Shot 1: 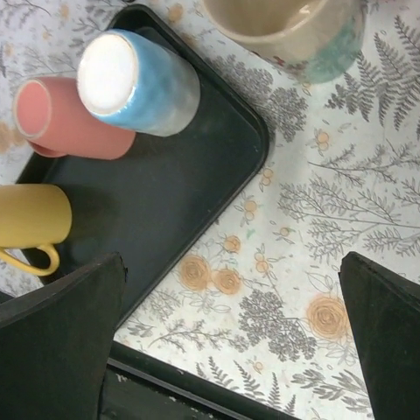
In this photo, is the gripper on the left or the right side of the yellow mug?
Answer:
right
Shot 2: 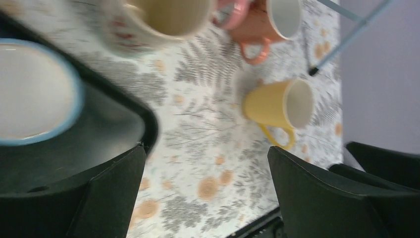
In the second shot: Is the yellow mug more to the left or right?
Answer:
right
